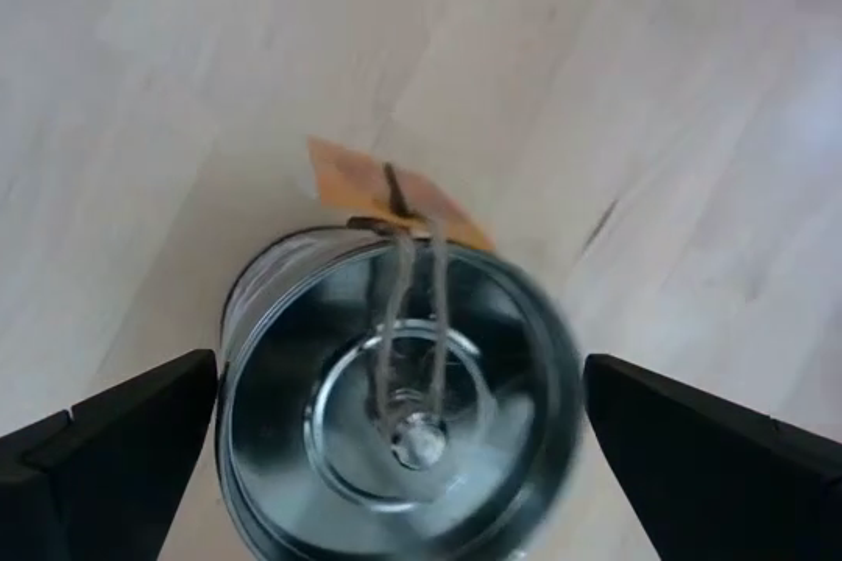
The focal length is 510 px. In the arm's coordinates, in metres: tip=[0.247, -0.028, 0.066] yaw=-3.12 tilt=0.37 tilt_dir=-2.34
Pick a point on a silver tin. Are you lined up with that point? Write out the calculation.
Silver tin: at (392, 407)
Going straight down, the gripper lands at: (397, 373)
Offset right in the image ≈ -0.002 m
Offset up in the image ≈ -0.006 m
Image right, in the arm's axes = (cos(yaw), sin(yaw)) = (cos(-3.12), sin(-3.12)) = (-1.000, -0.022)
Image up, in the arm's axes = (-sin(yaw), cos(yaw)) = (0.022, -1.000)
Move = offset right × image right + offset up × image up = -0.002 × (-1.000, -0.022) + (-0.006) × (0.022, -1.000) = (0.002, 0.006) m
Target = tip + move = (0.247, -0.028) + (0.002, 0.006) = (0.249, -0.022) m
Distance to move = √(0.002² + 0.006²) = 0.006 m
Lined up (within 0.02 m)? 0.006 < 0.02, so yes
